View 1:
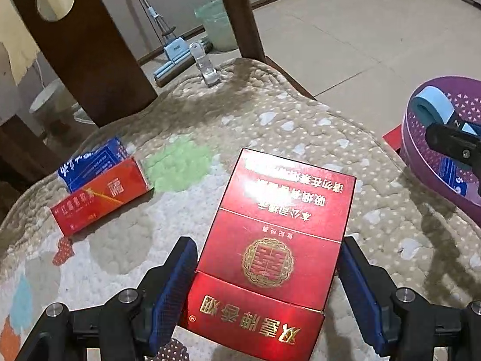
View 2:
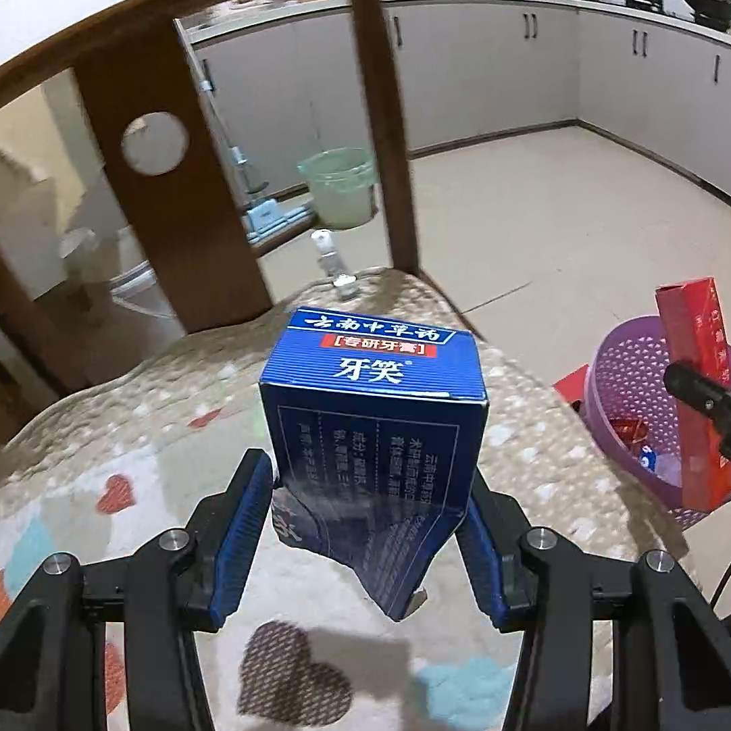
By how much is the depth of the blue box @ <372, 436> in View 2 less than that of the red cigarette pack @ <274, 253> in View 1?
2.3 centimeters

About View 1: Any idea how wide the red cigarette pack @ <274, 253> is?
5.4 centimeters

